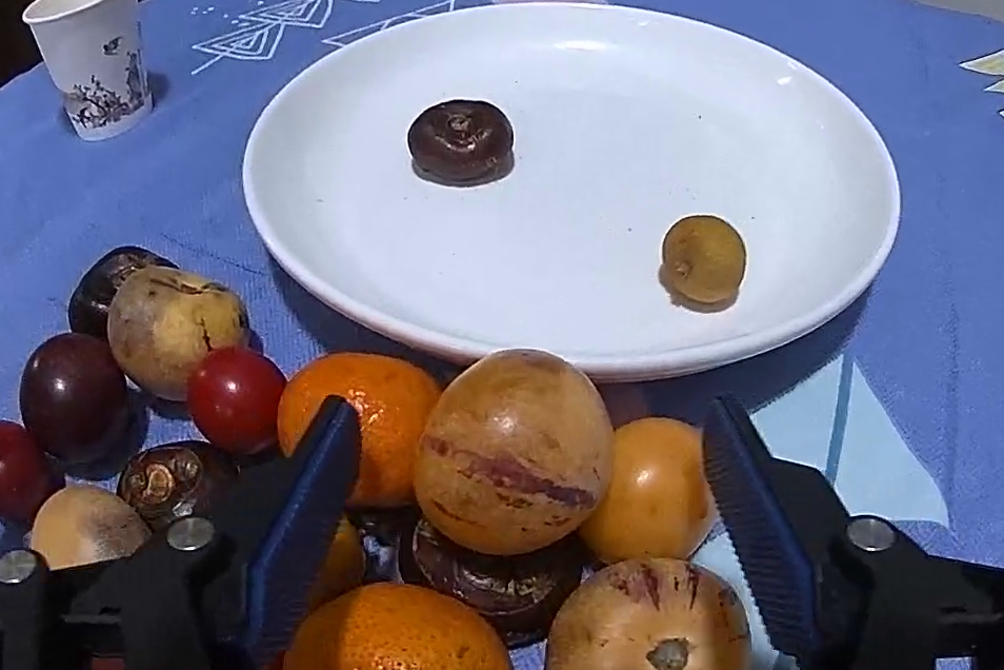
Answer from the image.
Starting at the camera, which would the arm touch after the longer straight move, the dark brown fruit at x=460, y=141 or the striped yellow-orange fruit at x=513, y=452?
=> the dark brown fruit
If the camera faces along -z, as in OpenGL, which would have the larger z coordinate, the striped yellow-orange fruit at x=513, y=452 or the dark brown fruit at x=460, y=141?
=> the striped yellow-orange fruit
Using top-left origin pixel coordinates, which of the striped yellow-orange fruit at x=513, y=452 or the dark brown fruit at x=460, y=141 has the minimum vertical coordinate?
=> the dark brown fruit
